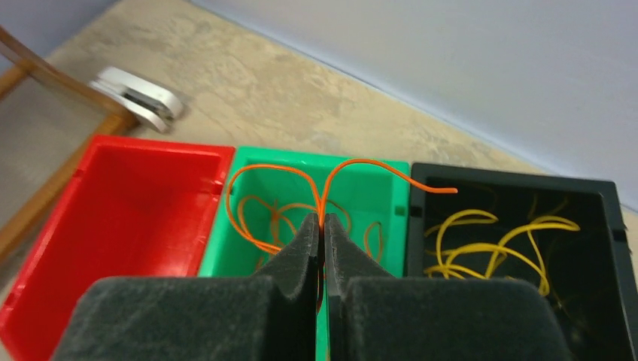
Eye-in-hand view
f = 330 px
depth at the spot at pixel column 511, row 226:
23.2 cm
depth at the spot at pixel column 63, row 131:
36.0 cm
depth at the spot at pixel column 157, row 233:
29.6 cm
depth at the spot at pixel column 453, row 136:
30.8 cm
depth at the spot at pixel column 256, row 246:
25.6 cm
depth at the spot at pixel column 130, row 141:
24.6 cm
